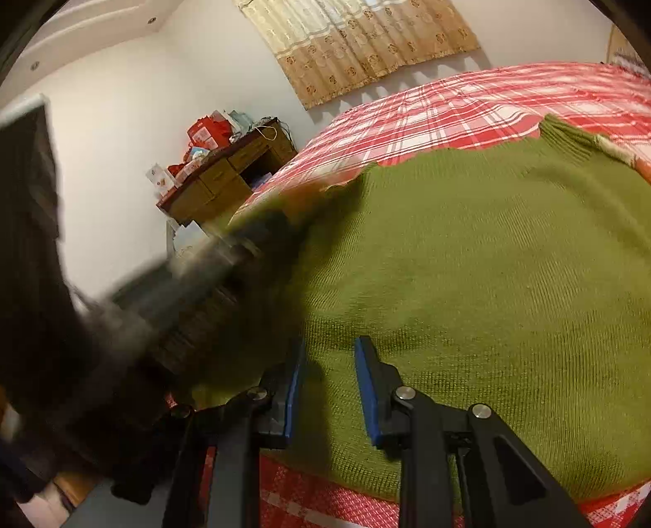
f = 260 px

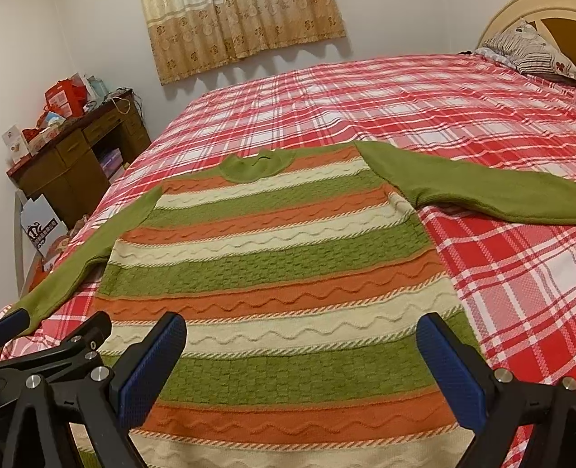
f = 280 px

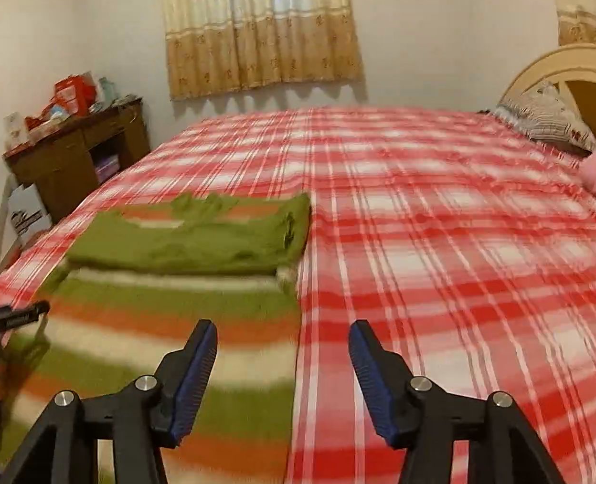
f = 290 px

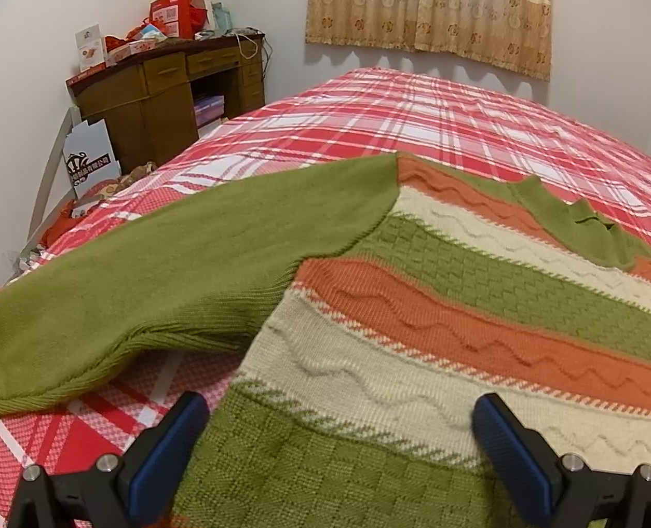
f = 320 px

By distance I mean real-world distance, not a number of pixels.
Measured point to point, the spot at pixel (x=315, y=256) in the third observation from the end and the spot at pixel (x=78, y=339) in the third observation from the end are 0.2 m apart.
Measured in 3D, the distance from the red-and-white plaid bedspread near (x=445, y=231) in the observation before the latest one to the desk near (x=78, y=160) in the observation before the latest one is 1.9 m.
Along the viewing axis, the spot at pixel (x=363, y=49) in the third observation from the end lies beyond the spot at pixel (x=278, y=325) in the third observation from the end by 1.6 m.
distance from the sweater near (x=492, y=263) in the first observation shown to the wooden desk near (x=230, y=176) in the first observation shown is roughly 1.7 m
